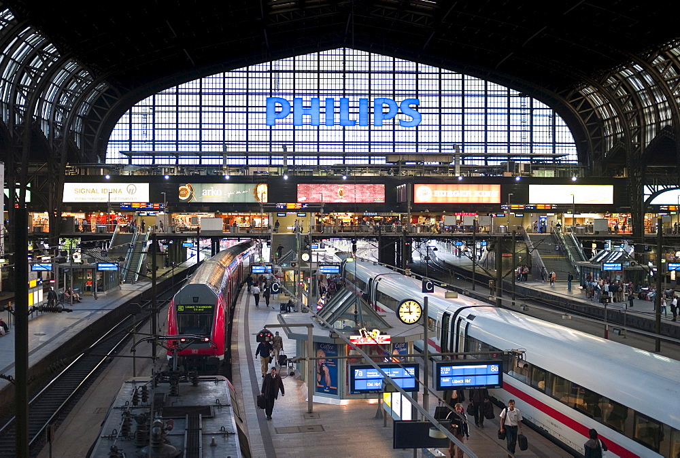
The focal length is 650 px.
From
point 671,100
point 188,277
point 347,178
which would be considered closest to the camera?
point 188,277

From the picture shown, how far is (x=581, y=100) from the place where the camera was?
72.6 meters

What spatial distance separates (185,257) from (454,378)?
224ft

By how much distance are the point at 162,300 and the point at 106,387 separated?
69.3 feet

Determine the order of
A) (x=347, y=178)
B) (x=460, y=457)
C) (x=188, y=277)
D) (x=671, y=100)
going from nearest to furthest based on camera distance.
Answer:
(x=460, y=457), (x=188, y=277), (x=671, y=100), (x=347, y=178)

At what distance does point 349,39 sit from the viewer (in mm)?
69938

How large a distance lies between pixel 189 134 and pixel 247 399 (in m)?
56.6

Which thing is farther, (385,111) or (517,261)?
(385,111)

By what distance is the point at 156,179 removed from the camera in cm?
6569

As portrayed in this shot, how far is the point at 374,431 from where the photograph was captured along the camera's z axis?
16.3 metres

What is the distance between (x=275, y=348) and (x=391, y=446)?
9.56 metres

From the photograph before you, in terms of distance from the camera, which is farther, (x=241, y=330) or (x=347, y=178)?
(x=347, y=178)

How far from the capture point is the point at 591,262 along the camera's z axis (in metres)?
42.2

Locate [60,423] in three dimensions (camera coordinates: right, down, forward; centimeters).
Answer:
(-733, 510, 1692)

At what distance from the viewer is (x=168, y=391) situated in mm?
11898

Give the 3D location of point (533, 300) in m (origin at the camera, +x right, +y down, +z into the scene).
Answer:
(12.50, 4.63, 41.75)

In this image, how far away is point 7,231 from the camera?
45.8 metres

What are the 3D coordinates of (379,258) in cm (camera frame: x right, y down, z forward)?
(352, 266, 5816)

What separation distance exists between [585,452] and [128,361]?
1832 centimetres

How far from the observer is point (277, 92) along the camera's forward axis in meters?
71.8

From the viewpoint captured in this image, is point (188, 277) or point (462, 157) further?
point (462, 157)

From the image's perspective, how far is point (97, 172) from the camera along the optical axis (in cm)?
6619

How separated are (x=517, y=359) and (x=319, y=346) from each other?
556 centimetres
